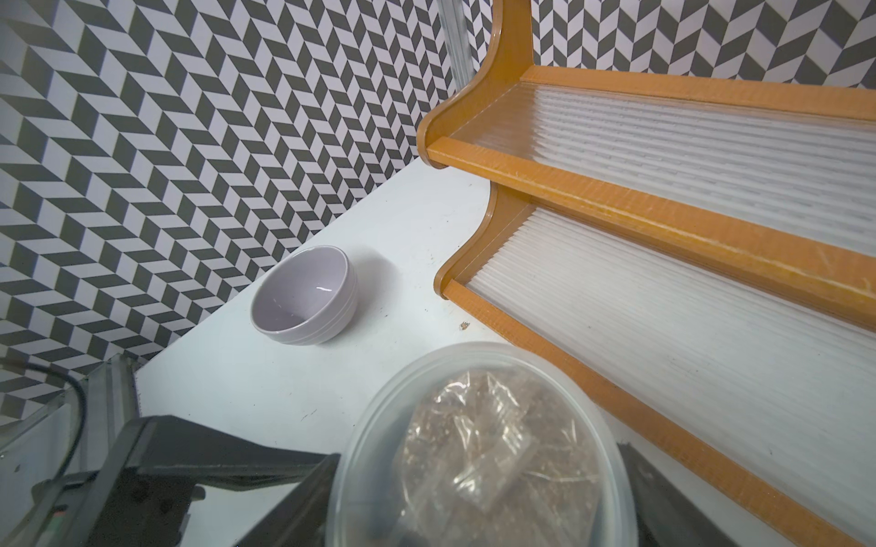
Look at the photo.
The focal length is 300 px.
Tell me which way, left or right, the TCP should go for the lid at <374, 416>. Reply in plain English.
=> For the lid at <374, 416>, it's left.
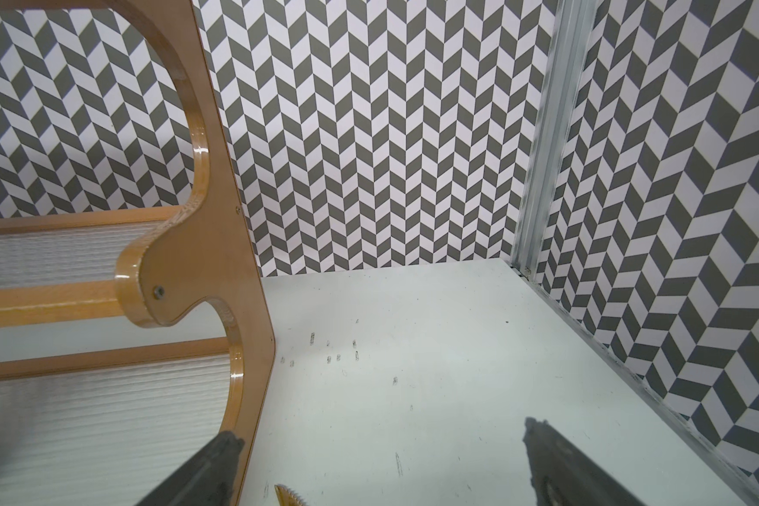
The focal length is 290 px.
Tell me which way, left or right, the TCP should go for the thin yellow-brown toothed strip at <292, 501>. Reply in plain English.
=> For the thin yellow-brown toothed strip at <292, 501>, it's left.
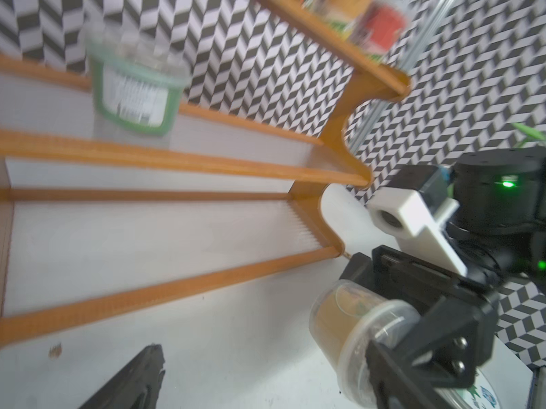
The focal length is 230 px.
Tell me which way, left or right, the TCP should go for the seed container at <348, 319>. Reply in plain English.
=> For the seed container at <348, 319>, it's right.
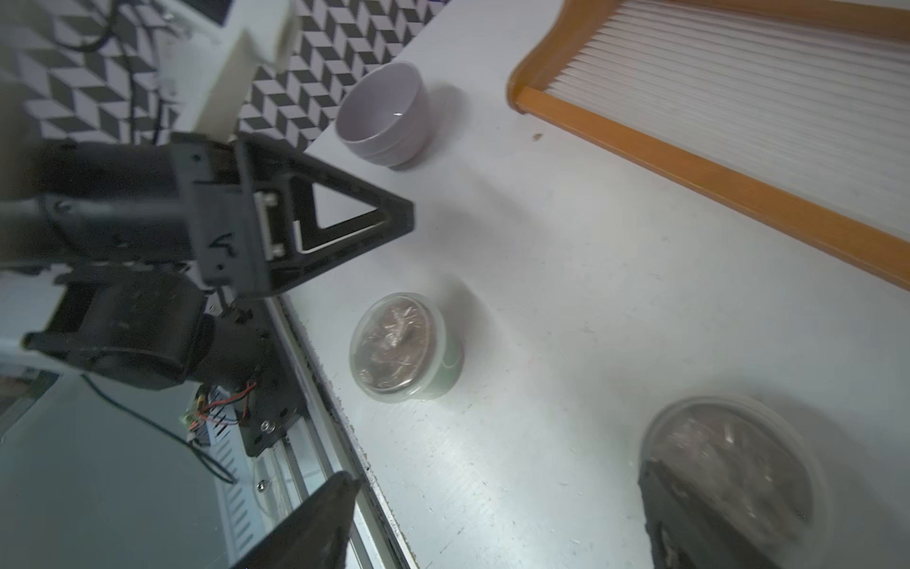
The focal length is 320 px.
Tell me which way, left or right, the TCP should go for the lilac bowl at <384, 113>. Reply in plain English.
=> For the lilac bowl, it's left.
